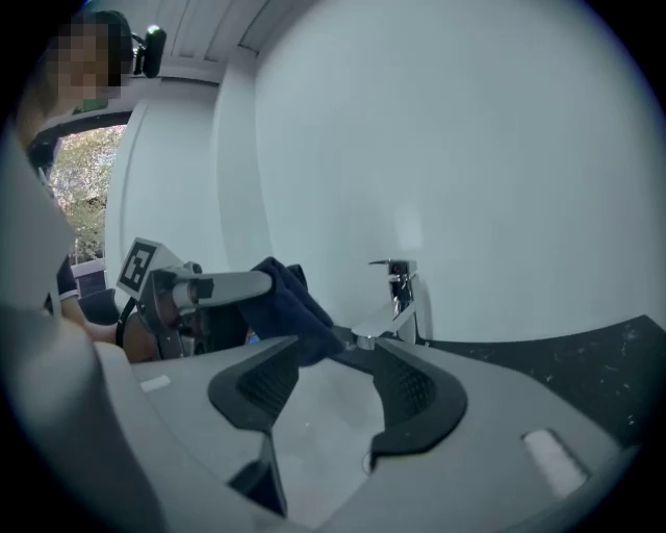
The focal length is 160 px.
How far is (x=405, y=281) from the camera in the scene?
0.736 ft

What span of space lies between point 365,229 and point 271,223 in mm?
440

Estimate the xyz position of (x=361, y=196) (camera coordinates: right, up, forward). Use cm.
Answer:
(6.3, 15.0, 33.9)

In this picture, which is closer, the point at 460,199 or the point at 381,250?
the point at 460,199

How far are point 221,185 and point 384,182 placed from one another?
2.026 ft

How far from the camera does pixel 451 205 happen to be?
0.730 feet

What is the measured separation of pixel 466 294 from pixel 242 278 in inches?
13.21

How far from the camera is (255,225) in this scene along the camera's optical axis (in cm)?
59.9

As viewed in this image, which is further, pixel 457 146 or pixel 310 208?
pixel 310 208

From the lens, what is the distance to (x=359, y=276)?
379 millimetres

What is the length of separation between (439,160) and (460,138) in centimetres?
5.6

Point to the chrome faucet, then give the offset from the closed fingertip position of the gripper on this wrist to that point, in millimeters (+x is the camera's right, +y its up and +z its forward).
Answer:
[395,296], offset (105, 0, 128)

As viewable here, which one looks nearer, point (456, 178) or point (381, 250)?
point (456, 178)

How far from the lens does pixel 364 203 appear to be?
1.105ft

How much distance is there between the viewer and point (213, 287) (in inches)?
5.03

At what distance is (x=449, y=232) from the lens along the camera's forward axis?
23.4 centimetres

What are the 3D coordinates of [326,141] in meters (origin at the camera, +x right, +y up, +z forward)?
(-0.021, 0.337, 0.373)

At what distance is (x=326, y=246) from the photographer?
436mm
